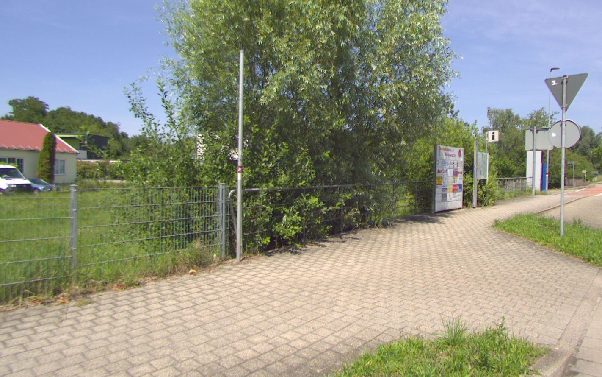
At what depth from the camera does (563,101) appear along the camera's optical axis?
8693 mm

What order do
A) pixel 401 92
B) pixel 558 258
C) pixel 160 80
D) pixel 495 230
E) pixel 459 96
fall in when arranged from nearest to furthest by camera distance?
pixel 160 80 < pixel 558 258 < pixel 401 92 < pixel 495 230 < pixel 459 96

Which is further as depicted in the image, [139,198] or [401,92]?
[401,92]

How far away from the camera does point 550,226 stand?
31.8ft

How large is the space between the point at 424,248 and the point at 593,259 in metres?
2.82

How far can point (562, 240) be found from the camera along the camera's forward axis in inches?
318

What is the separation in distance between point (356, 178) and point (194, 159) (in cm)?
405

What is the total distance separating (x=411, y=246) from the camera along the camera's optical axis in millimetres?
7706

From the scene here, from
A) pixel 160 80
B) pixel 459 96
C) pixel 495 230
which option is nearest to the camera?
pixel 160 80

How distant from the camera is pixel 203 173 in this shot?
7.62 metres

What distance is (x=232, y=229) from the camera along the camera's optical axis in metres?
7.42

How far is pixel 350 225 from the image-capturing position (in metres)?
10.0

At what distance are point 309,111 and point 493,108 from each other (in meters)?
75.1

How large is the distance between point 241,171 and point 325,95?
3.75 m

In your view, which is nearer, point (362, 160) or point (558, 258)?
point (558, 258)

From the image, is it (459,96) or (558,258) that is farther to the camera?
(459,96)

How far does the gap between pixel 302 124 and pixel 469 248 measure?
4.17 m

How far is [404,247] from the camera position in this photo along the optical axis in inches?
300

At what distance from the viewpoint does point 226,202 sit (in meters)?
7.16

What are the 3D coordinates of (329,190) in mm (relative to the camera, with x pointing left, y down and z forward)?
(-585, 32, 8608)

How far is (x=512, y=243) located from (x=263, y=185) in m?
5.18

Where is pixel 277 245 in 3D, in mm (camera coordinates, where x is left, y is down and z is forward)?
(472, 1138, 8813)

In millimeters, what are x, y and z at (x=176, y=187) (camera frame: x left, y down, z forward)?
(2073, -23, 7099)
